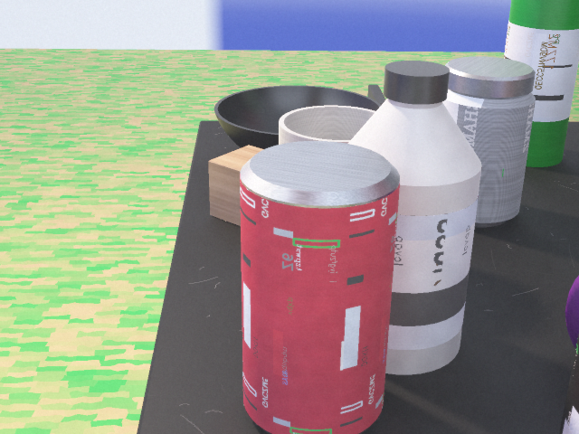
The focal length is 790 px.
depth of the can at pixel [317, 286]
In mm, please. Leave out the unit.
313
Depth of the bottle at pixel [425, 214] from the viewer? In mm, please. Leave out the unit.
362
Quick one: depth of the jar at pixel [494, 127]? In mm, please. Leave out the unit.
521
Which has more distance from the camera: pixel [339, 303] or pixel [545, 95]?
pixel [545, 95]
please estimate depth for pixel [429, 118]
In mm, please. Leave out the unit.
363
Estimate how far from the lens pixel [256, 248] is. In mm, please. Leave out the unit.
319
